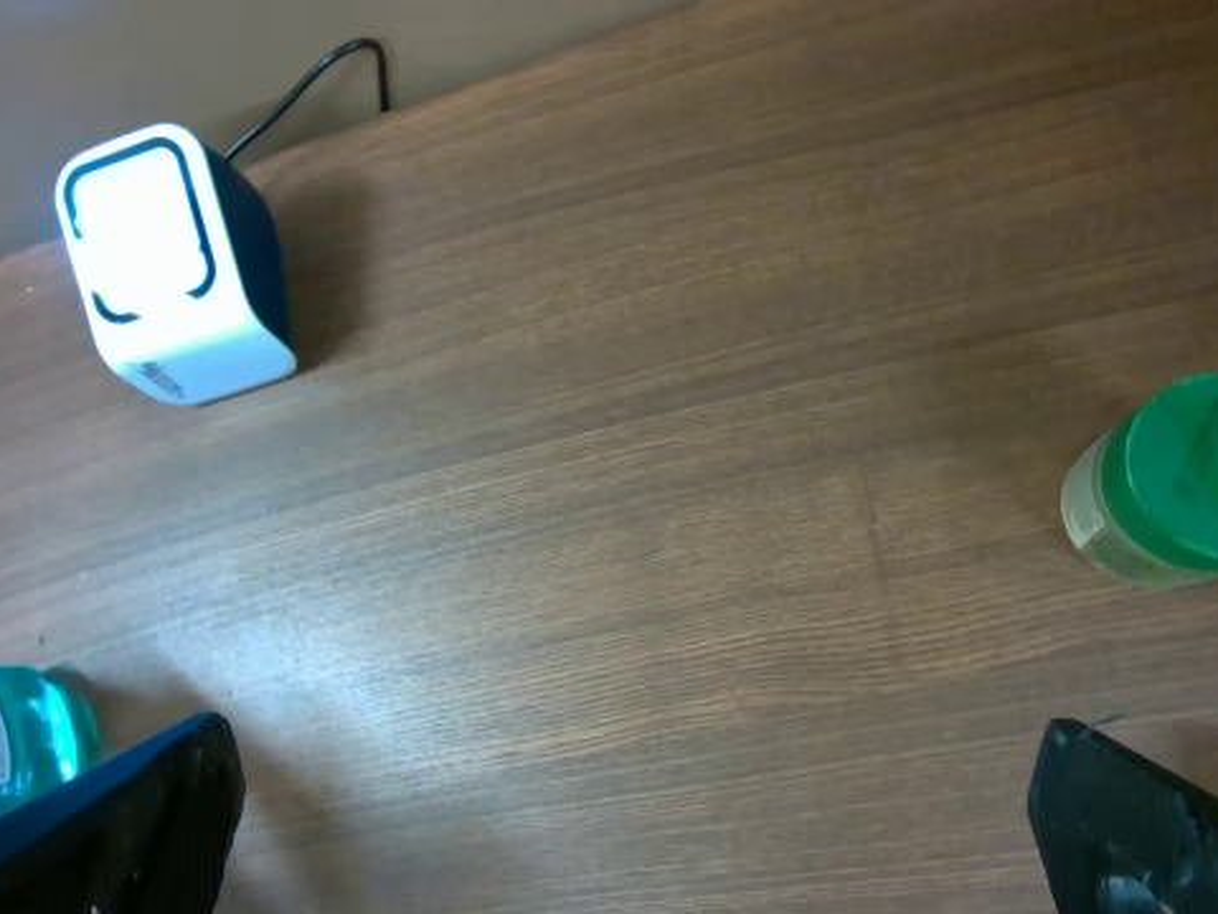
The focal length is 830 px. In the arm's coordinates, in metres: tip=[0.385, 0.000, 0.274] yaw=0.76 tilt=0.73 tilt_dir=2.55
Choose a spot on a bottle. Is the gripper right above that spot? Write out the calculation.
Bottle: pixel (1206, 486)
Spot straight below the gripper: (762, 710)
Error right in the image ≈ 0.154 m
Error up in the image ≈ 0.074 m
Image right, in the arm's axes = (cos(yaw), sin(yaw)) = (cos(0.76), sin(0.76)) = (0.725, 0.689)
Image up, in the arm's axes = (-sin(yaw), cos(yaw)) = (-0.689, 0.725)
Move = error right · image right + error up · image up = 0.154 · (0.725, 0.689) + 0.074 · (-0.689, 0.725) = (0.061, 0.160) m
New position = tip + move = (0.385, 0.000) + (0.061, 0.160) = (0.446, 0.160) m
Length of the move = √(0.061² + 0.160²) = 0.171 m
Lined up (within 0.02 m)? 0.171 ≥ 0.02, so no
